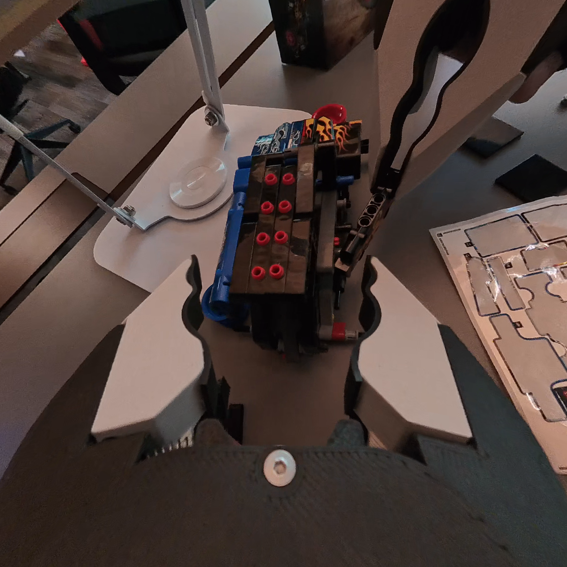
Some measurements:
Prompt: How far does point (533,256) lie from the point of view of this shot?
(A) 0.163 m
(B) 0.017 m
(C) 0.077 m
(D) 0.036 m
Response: (A) 0.163 m

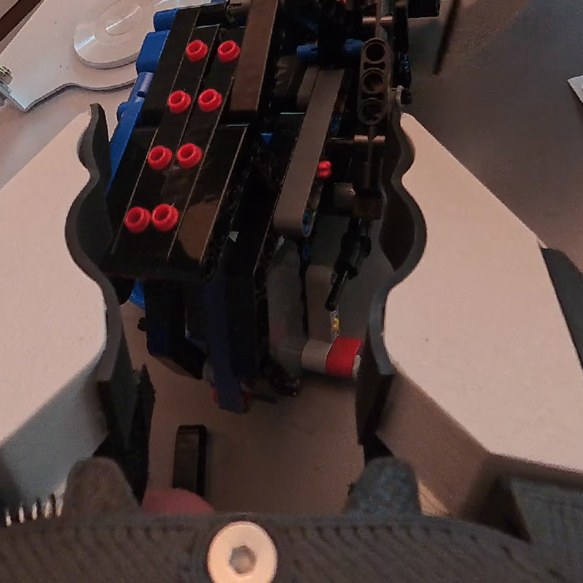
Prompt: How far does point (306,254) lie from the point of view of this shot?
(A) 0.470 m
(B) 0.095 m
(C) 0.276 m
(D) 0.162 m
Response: (D) 0.162 m

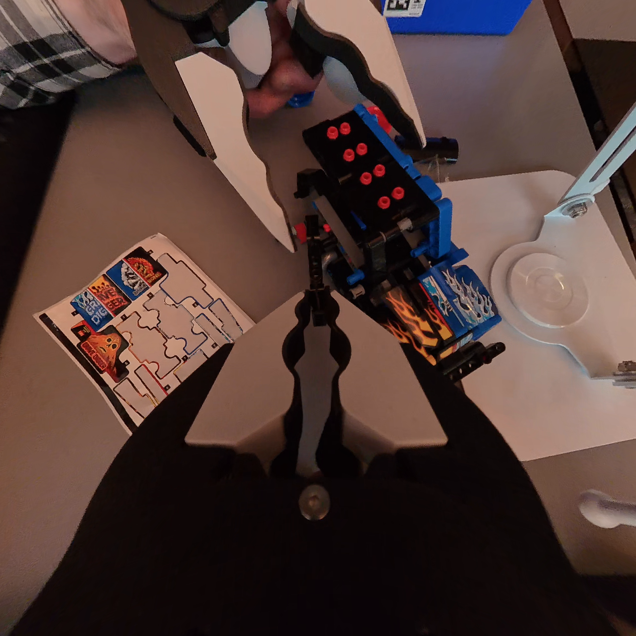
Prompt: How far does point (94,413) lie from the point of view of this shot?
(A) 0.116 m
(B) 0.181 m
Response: (B) 0.181 m

